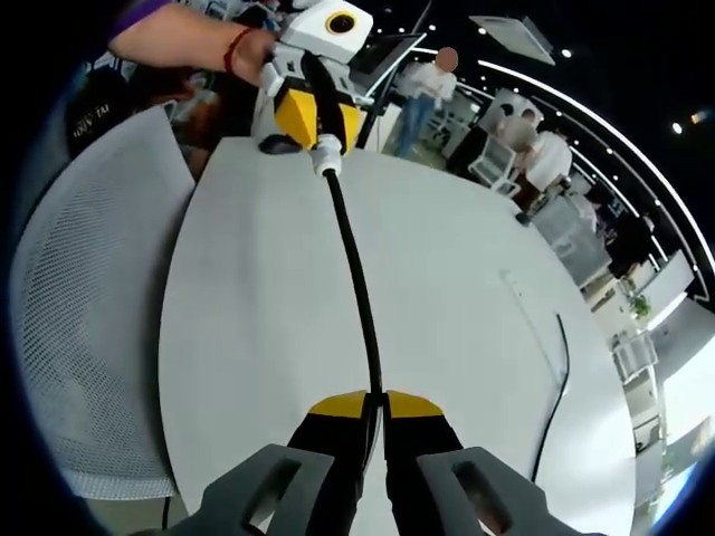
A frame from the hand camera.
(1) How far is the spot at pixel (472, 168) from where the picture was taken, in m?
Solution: It's roughly 2.377 m from the lens.
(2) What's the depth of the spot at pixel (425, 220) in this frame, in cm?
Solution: The spot at pixel (425, 220) sits about 45.9 cm away.
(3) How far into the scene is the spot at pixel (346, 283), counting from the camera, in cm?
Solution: Somewhere near 28.8 cm.
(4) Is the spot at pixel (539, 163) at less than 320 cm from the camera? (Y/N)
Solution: Y.
